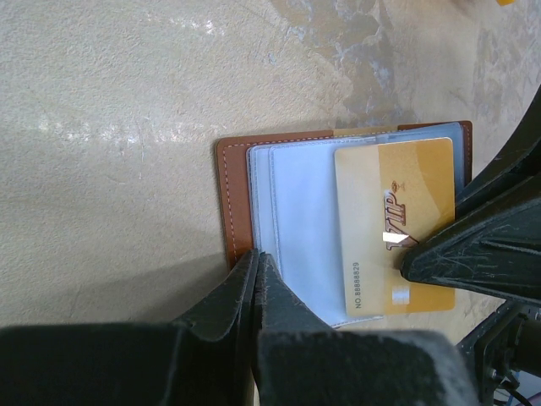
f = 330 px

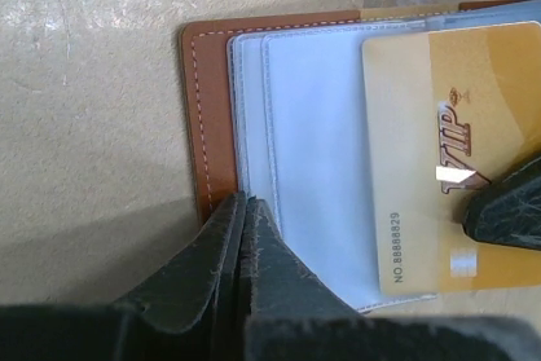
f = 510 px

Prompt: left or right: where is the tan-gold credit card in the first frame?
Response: right

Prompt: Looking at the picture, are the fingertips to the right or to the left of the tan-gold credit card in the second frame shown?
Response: left

